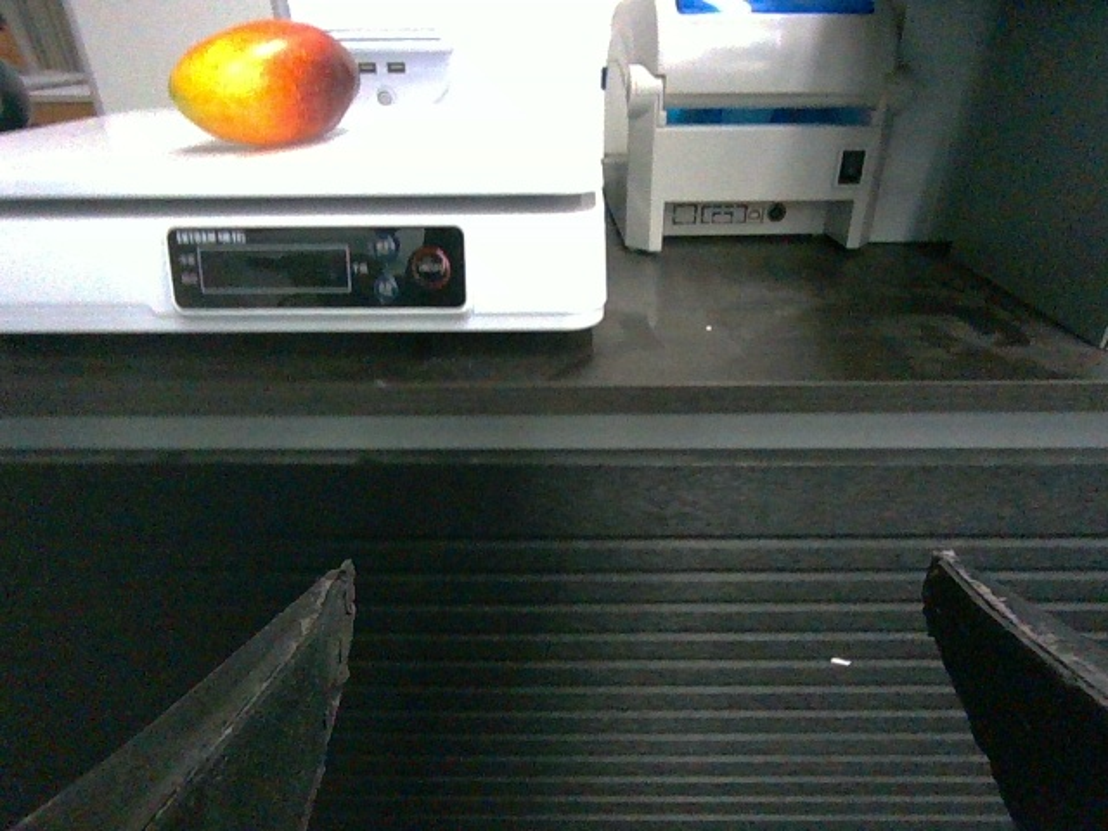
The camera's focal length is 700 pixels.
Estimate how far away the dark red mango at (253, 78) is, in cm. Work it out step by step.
Actual size ≈ 8.5 cm
Endpoints: (179, 60), (350, 103)
Apparent size = √((350 - 179)² + (103 - 60)²) = 176 px
Depth = focal length · actual size / apparent size = 700 · 8.5 / 176 = 33.8 cm
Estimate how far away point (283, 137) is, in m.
0.350
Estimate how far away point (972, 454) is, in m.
0.335
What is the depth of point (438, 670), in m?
0.395
